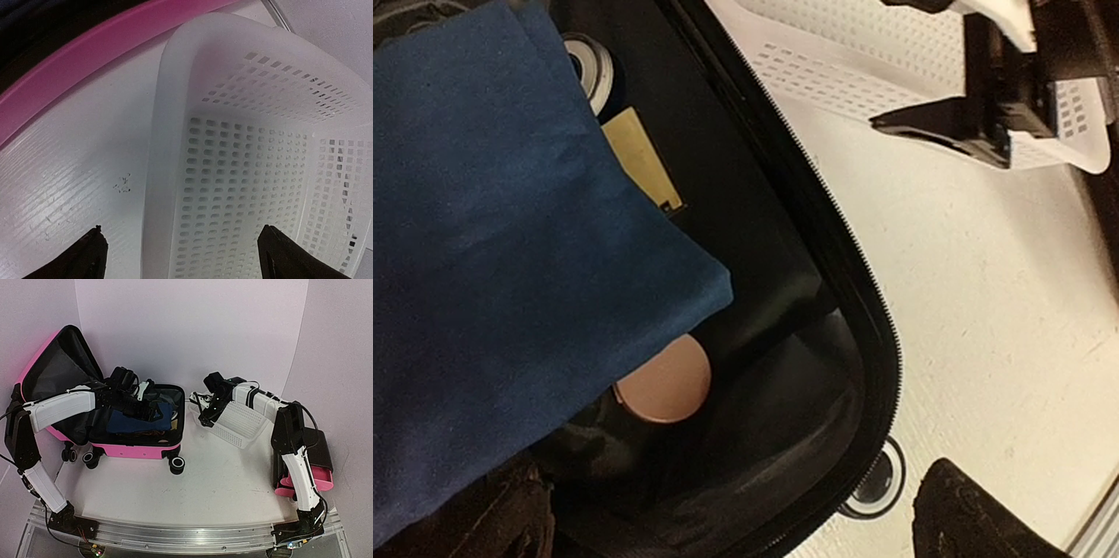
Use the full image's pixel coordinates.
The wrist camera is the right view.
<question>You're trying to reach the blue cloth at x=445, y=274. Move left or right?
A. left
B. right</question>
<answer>A. left</answer>
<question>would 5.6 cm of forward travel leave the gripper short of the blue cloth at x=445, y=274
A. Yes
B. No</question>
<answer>A. Yes</answer>
